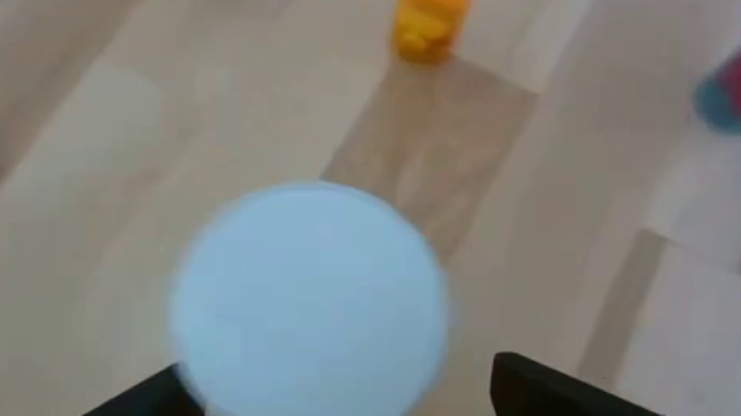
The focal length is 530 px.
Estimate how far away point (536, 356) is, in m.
0.14
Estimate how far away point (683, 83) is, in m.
0.16
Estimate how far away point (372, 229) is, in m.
0.09
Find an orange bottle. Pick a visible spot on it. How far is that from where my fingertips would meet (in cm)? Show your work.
Where the fingertips would meet: at (346, 378), depth: about 11.0 cm
Orange bottle: at (431, 21), depth: about 15.3 cm
Ahead = object depth - fingertip depth = 15.3 - 11.0 = 4.3 cm
Right of the fingertips: about 2.9 cm
Down from the fingertips: about -9.7 cm
Distance = sqrt(ahead^2 + right^2 + down^2) = sqrt(4.3^2 + 2.9^2 + (-9.7)^2) = 11.0 cm
